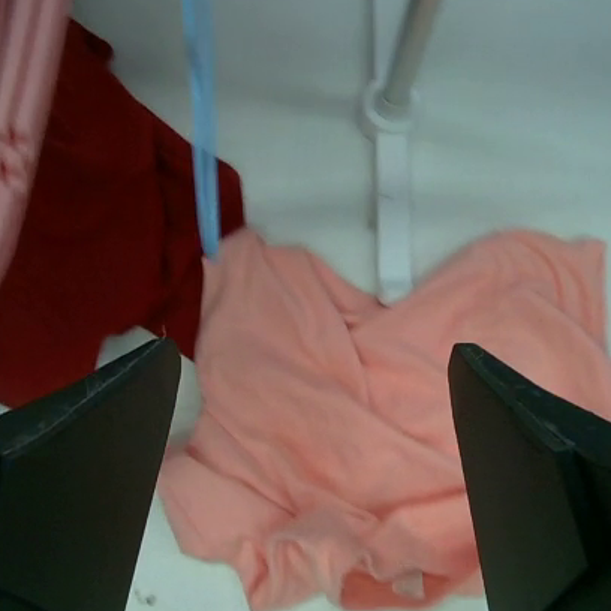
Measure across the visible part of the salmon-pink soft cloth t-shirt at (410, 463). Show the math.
True size ≈ 24.6 cm
Endpoints: (410, 606), (411, 292)
Size in pixels = √((411 − 410)² + (606 − 292)²) = 314 px
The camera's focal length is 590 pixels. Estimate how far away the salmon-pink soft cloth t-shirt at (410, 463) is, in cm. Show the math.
Distance from the camera = focal length × true size ÷ size in pixels = 590 × 24.6 ÷ 314 = 46.2 cm
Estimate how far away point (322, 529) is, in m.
0.40
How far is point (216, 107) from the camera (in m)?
0.55
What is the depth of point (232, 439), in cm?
46.2
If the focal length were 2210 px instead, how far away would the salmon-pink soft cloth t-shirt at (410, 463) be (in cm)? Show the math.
Distance from the camera = focal length × true size ÷ size in pixels = 2210 × 24.6 ÷ 314 = 173.1 cm
